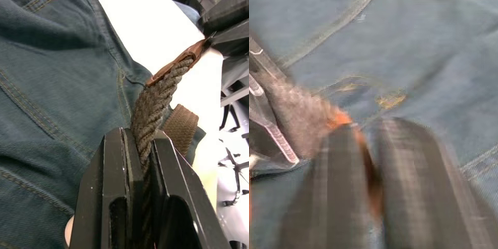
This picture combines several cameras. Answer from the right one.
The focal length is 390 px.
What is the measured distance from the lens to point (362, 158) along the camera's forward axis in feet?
0.255

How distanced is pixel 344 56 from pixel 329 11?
0.159 ft

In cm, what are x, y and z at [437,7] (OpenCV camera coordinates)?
(5.2, -9.5, 31.3)

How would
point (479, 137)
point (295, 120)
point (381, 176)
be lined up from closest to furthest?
point (381, 176) → point (295, 120) → point (479, 137)

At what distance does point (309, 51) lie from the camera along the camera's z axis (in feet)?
0.923

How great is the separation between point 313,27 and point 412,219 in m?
0.253

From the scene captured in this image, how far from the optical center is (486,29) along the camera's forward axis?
0.989 feet

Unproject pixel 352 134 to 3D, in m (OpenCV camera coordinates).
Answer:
(-0.005, 0.002, 0.085)

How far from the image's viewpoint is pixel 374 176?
83mm

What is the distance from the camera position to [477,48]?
0.274m

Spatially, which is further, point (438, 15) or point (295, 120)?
point (438, 15)

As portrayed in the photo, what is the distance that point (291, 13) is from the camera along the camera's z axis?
30.1 centimetres

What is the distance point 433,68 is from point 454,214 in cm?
22.3

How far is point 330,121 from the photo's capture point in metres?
0.129

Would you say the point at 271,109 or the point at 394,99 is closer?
the point at 271,109

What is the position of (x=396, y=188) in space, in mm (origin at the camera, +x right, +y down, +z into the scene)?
(4, 11, 69)

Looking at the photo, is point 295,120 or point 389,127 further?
point 295,120

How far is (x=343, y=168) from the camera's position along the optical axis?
7.3 cm

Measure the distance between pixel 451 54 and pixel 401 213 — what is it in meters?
0.237

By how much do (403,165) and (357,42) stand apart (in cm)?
22.6

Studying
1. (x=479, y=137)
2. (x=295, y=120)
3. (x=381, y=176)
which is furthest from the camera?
(x=479, y=137)

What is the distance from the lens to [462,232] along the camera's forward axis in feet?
0.204
